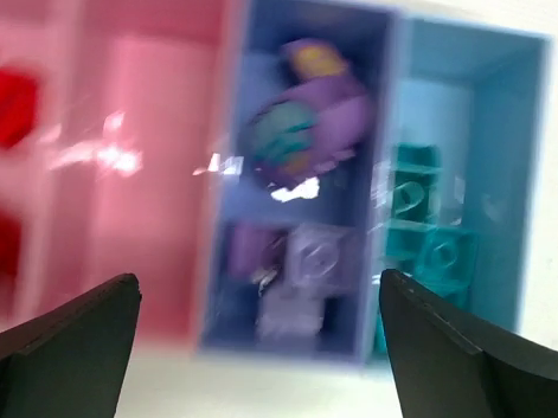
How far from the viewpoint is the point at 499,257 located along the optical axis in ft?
0.788

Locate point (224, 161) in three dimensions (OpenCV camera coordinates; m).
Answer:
(-0.024, -0.021, 0.205)

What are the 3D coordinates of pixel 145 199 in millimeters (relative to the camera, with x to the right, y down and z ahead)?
(-77, -5, 268)

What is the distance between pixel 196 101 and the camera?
0.273 metres

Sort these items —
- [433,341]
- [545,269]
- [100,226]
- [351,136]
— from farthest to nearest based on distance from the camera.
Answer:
1. [545,269]
2. [100,226]
3. [351,136]
4. [433,341]

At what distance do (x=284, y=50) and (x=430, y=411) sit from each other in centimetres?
20.3

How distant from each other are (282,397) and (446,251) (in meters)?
0.128

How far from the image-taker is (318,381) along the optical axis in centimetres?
27.8

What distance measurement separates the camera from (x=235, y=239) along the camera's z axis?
0.831 feet

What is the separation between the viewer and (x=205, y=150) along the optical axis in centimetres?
27.2

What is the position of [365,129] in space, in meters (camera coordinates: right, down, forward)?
(0.044, -0.041, 0.243)

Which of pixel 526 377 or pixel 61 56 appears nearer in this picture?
pixel 526 377

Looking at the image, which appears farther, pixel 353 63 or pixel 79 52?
pixel 353 63

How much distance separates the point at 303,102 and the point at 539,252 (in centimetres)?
18.2

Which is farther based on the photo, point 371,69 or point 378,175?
point 371,69

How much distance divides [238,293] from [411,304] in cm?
16.4

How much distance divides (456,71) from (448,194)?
0.232ft

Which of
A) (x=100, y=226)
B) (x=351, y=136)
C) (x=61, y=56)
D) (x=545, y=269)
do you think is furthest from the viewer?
(x=545, y=269)

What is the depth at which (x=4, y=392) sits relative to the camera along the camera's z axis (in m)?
0.075

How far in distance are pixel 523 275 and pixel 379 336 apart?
74 millimetres

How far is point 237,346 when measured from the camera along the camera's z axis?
213 millimetres

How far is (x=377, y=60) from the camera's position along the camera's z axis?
235mm

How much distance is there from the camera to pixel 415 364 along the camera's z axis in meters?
0.111
